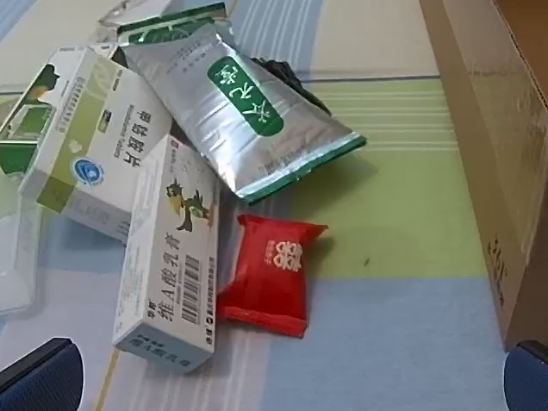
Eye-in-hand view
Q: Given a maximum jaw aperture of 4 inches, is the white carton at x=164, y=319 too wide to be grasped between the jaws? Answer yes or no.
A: No
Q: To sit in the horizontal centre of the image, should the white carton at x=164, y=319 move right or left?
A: Right
